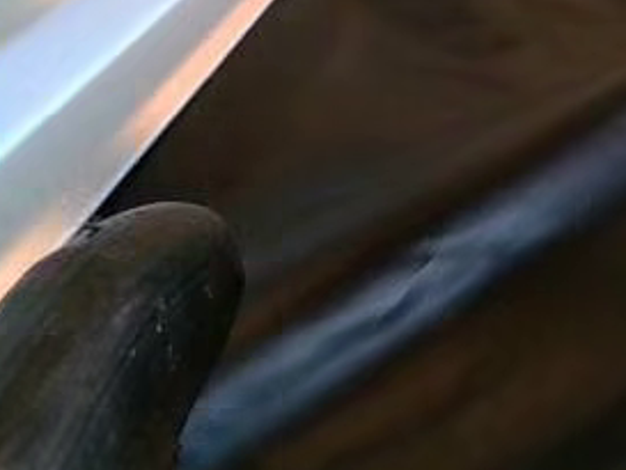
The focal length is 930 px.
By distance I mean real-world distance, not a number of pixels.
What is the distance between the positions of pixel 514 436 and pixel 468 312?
0.130 ft

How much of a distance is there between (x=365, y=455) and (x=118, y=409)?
0.355ft

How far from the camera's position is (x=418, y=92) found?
0.31 m

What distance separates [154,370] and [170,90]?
0.768 ft

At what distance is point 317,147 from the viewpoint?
276 millimetres

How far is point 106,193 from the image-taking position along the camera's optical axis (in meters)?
0.26

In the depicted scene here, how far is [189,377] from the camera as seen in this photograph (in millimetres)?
88

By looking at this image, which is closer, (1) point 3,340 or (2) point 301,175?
(1) point 3,340

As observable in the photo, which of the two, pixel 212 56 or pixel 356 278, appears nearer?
pixel 356 278

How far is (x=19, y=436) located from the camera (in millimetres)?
66

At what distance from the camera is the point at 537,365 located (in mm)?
189

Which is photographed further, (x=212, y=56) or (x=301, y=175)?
(x=212, y=56)

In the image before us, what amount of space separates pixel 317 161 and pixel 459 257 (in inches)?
2.40

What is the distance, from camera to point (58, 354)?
0.07 meters

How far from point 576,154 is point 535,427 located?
4.49 inches

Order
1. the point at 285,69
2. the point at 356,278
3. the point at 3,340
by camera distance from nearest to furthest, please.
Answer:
the point at 3,340 < the point at 356,278 < the point at 285,69

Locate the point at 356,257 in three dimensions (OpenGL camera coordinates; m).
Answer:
(0.011, -0.005, -0.228)

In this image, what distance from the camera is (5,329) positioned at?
2.88 inches

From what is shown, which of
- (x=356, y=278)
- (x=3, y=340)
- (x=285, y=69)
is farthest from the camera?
(x=285, y=69)

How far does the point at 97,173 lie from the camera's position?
0.869ft

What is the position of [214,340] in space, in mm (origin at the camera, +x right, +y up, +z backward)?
(-9, -10, -96)

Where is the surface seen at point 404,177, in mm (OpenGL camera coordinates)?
(26, 16, -259)

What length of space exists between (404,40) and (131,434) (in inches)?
11.65
